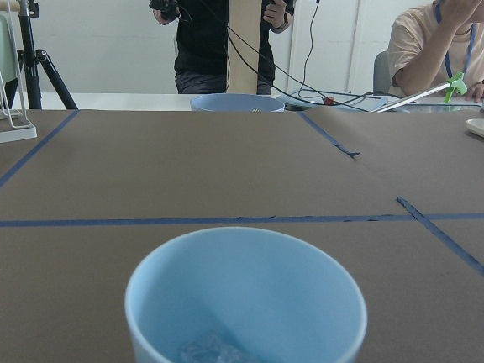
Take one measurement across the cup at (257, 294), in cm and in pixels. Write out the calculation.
Actual span ≈ 8.3 cm
Edge pixels: (125, 294), (361, 294)
Span in pixels = 361 - 125 = 236 px
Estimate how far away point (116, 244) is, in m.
0.302
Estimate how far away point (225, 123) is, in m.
0.636
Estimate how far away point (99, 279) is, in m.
0.261
